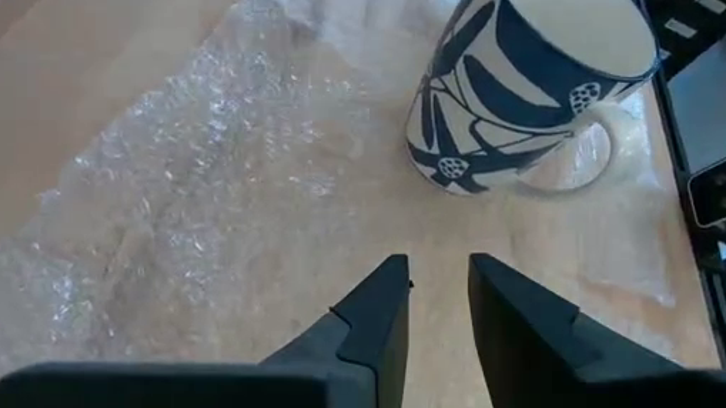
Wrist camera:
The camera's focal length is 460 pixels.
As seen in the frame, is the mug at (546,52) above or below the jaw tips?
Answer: In the frame, the mug at (546,52) is above the jaw tips.
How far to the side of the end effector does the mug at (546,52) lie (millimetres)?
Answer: About 45 mm right, I think.
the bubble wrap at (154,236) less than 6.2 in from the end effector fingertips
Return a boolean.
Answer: True
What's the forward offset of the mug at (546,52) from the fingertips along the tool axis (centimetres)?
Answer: Roughly 7.0 cm ahead of the tips.
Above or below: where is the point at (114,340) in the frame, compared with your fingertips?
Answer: In the frame, the point at (114,340) is below the fingertips.
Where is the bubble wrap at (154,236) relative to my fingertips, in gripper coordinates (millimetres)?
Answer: The gripper should go 102 mm left, 21 mm down and 70 mm forward.
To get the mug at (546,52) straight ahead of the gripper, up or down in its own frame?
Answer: In the gripper's frame, pointing straight at the mug at (546,52) requires the gripper to move up.
